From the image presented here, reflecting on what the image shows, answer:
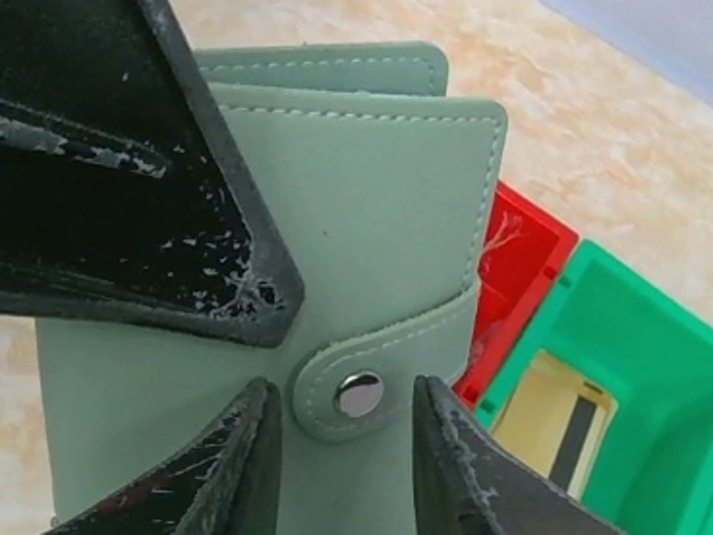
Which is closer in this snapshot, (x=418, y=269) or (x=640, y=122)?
(x=418, y=269)

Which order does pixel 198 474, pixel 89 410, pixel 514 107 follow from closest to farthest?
1. pixel 198 474
2. pixel 89 410
3. pixel 514 107

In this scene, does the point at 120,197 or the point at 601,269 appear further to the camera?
the point at 601,269

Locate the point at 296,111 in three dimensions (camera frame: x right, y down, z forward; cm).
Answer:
(-0.9, -2.4, 12.9)

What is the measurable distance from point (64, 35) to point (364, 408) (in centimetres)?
8.1

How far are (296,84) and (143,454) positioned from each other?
6.9cm

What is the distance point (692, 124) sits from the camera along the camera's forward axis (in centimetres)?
64.6

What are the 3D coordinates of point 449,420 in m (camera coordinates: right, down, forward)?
(0.013, 0.022, 0.119)

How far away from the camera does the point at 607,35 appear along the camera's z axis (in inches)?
26.45

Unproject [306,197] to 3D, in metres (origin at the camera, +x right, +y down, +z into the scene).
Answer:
(-0.008, -0.011, 0.135)

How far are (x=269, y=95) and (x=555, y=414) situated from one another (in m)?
0.387

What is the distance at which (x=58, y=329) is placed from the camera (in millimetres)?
133

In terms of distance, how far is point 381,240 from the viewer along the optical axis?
143 mm

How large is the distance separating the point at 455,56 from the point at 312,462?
1.667ft

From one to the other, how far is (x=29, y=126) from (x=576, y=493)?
0.410m

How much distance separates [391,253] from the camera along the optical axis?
0.145 m

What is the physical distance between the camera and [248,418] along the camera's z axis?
120 millimetres

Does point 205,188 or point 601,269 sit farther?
point 601,269

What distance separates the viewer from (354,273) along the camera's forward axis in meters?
0.144

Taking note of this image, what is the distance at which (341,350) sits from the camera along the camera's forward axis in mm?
146

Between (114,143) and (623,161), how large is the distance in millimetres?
551

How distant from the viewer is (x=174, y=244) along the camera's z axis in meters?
0.121

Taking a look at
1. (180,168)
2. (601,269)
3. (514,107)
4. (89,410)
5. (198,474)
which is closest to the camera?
(198,474)
